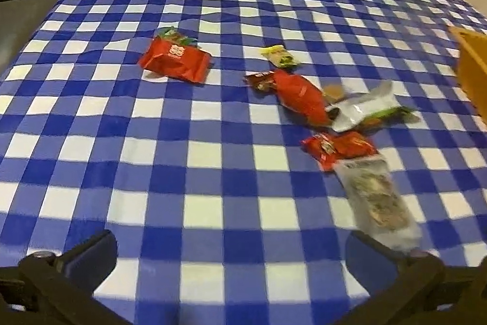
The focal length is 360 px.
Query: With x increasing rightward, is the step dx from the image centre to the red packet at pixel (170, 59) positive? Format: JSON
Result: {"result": "no"}
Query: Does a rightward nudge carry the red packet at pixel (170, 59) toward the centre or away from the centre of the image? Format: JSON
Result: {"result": "toward the centre"}
